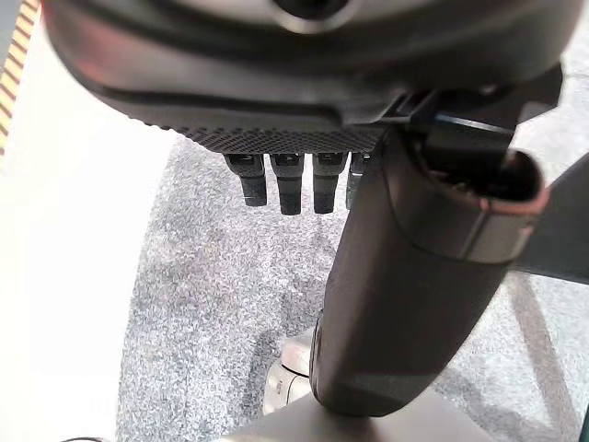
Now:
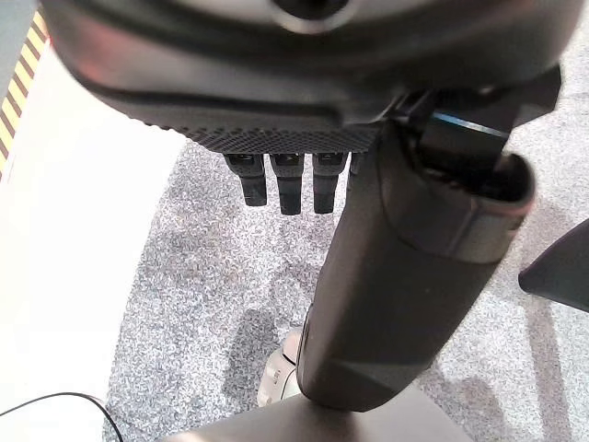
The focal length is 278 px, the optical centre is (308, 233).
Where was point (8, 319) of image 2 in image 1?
[10, 372]
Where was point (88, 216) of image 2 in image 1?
[77, 260]
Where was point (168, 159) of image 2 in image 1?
[149, 194]
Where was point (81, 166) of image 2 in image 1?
[65, 212]
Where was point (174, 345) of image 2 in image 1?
[176, 374]
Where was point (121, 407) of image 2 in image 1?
out of view
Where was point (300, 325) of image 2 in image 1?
[296, 334]
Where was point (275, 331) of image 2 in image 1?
[273, 344]
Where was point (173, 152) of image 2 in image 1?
[152, 186]
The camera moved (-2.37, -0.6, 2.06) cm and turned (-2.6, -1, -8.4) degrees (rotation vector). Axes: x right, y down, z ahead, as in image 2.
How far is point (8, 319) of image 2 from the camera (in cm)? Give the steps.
Match in image 1: (10, 372)
Lens distortion: too large to triangulate
Depth ≈ 55.0 cm
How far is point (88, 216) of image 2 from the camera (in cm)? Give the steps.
Match in image 1: (77, 260)
Lens distortion: small
Without the rotation = (77, 260) rotated by (2.6, 1, 8.4) degrees = (85, 214)
Parallax in x = 85 − 88 = -3 px, too small to triangulate
Depth ≈ 57.8 cm
